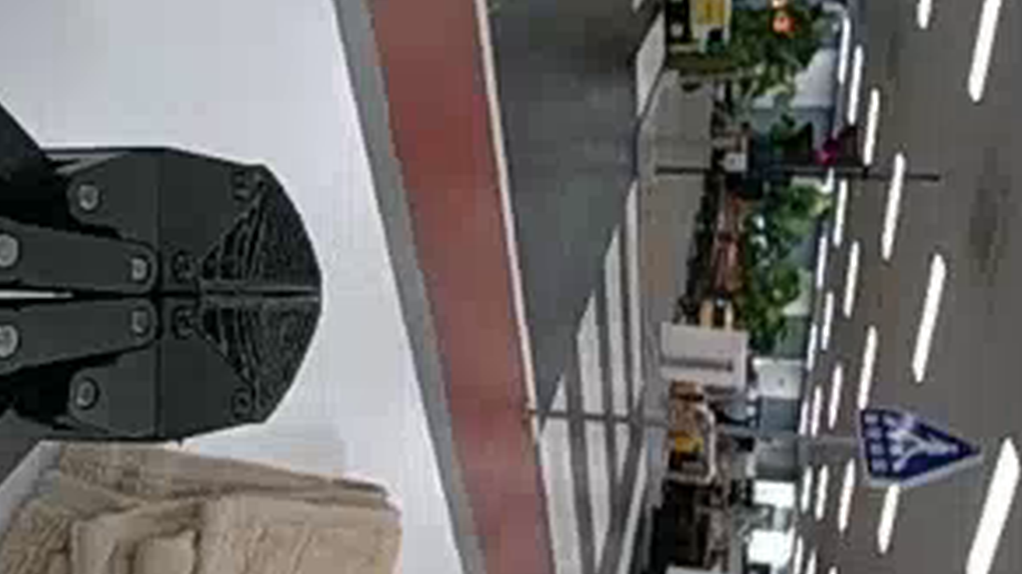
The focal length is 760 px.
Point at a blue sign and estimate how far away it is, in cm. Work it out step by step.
Position in the image: (911, 446)
Endpoints: (862, 448), (974, 448)
Apparent size = 974 - 862 = 112 px
Actual size ≈ 46.1 cm
Distance from the camera = focal length * actual size / apparent size = 760 * 46.1 / 112 = 312.8 cm
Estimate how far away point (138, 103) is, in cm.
26.7
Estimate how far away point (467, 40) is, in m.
2.77
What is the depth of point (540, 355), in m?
3.99
